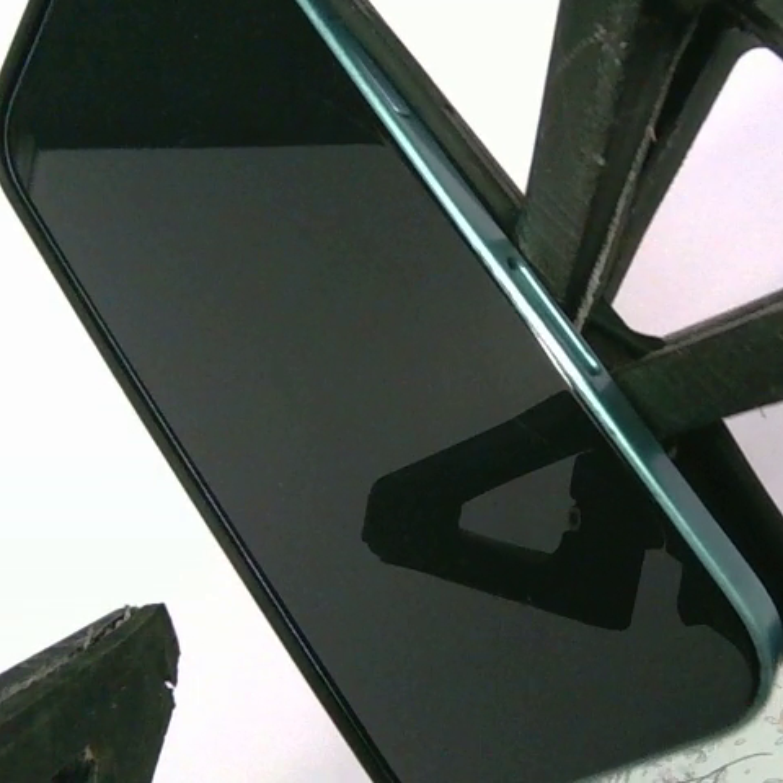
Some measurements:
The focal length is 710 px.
[request] For the phone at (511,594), what's the left/right correction for the gripper?
[reply] right by 0.002 meters
